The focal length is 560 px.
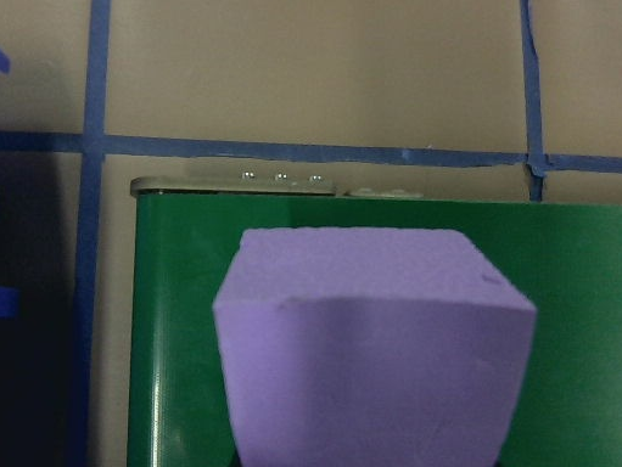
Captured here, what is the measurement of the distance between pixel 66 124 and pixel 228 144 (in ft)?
0.268

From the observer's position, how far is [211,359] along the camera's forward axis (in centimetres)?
21.5

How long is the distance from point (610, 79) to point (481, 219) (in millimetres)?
168

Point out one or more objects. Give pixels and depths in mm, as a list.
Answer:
- purple block [374, 366]: 126 mm

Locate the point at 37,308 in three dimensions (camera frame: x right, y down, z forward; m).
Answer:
(-0.133, 0.036, 0.272)

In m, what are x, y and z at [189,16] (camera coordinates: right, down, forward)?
(-0.065, -0.117, 0.304)

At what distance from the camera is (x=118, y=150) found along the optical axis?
28.9 cm

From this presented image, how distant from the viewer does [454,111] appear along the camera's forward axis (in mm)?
319

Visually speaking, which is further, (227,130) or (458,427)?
(227,130)

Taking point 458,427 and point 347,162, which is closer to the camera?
point 458,427

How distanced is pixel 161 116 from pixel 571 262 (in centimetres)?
21.0

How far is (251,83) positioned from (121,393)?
0.566 feet

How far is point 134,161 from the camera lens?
0.951ft

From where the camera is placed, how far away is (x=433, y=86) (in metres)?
0.319

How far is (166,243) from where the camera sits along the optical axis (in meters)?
0.218

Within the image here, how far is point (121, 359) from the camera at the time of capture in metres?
0.275

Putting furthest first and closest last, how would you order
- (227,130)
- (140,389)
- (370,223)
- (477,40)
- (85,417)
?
(477,40), (227,130), (85,417), (370,223), (140,389)

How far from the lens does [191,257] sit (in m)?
0.219
